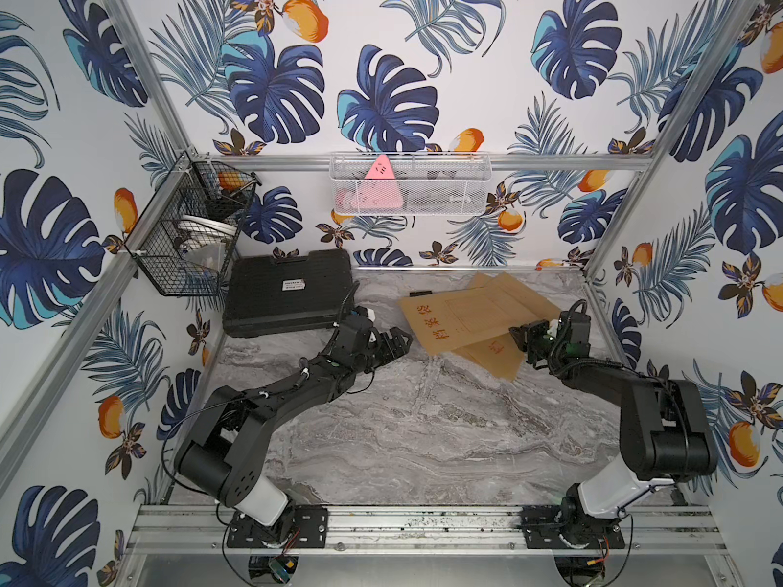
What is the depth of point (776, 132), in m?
0.65
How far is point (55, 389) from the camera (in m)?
0.55
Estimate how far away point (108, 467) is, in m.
0.70
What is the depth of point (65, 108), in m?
0.60
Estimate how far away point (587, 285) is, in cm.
124.1
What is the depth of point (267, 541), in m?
0.69
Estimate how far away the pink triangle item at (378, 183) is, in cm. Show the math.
Endpoints: (378, 158), (378, 208)
Actual span ≈ 12.0 cm
Apparent span = 208 − 158 = 50 px
Focal length ≈ 370 px
Distance = focal length × actual span ÷ apparent span = 370 × 12.0 ÷ 50 = 88.8 cm
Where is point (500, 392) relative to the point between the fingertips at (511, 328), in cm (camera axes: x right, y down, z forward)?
-3.0, 16.8, -0.5
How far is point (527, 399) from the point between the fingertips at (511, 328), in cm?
18.8
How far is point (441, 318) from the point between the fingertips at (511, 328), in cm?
18.9
